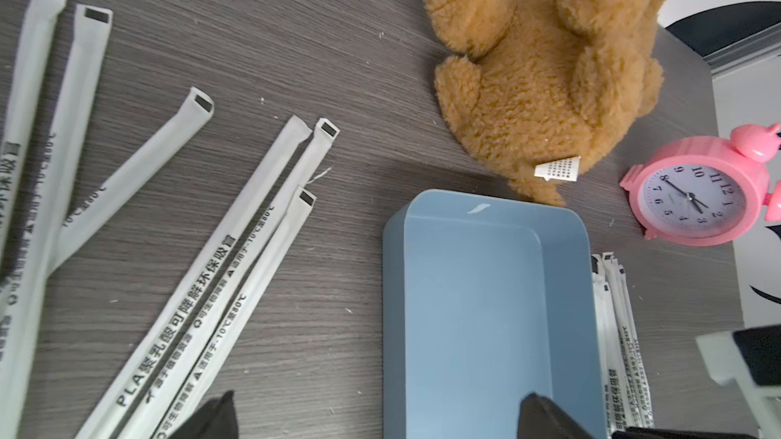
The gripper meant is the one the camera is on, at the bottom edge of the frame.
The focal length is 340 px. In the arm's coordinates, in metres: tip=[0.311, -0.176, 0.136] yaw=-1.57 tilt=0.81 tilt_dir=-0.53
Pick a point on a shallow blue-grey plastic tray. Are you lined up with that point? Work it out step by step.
Shallow blue-grey plastic tray: at (489, 315)
Going straight down, the gripper lands at: (273, 360)
Gap right in the image ~ 0.167 m
Gap up in the image ~ 0.021 m
Image right, in the arm's axes = (cos(yaw), sin(yaw)) = (cos(-1.57), sin(-1.57)) = (0.001, -1.000)
Image up, in the arm's axes = (-sin(yaw), cos(yaw)) = (1.000, 0.001)
Move = gap right * image right + gap up * image up = 0.167 * (0.001, -1.000) + 0.021 * (1.000, 0.001) = (0.021, -0.167) m
Target = tip + move = (0.311, -0.176) + (0.021, -0.167) = (0.332, -0.343) m
Distance to move = sqrt(0.021**2 + (-0.167)**2) = 0.168 m
Lined up (within 0.02 m)? 0.168 >= 0.02, so no
